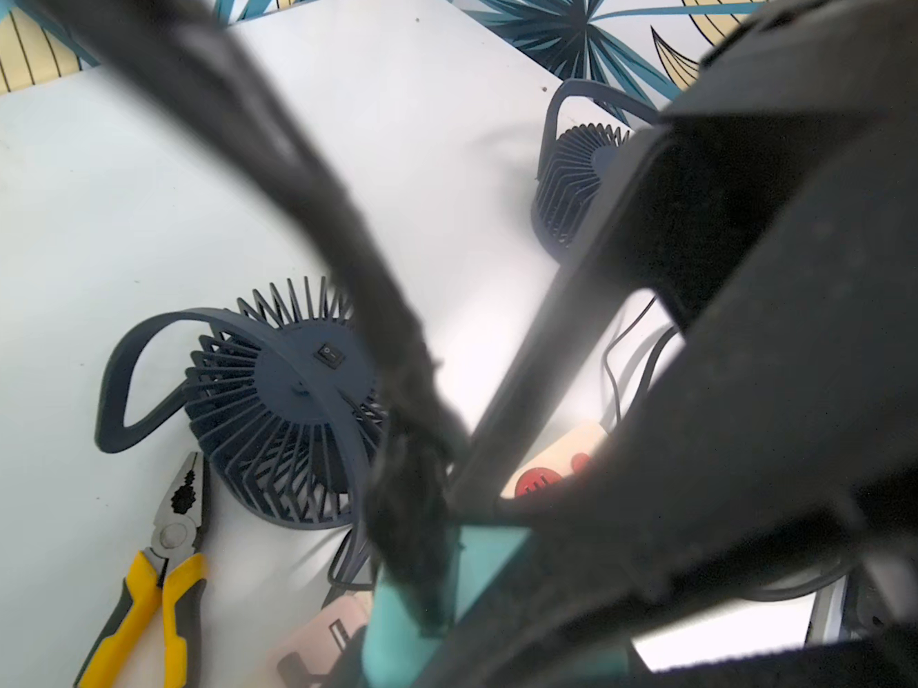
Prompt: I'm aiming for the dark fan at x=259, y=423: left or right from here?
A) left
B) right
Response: A)

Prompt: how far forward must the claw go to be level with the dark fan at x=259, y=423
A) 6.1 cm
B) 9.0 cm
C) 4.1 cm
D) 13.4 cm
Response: D)

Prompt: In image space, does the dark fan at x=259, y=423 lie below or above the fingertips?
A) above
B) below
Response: A)

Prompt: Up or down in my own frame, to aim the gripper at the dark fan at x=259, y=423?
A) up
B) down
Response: B)

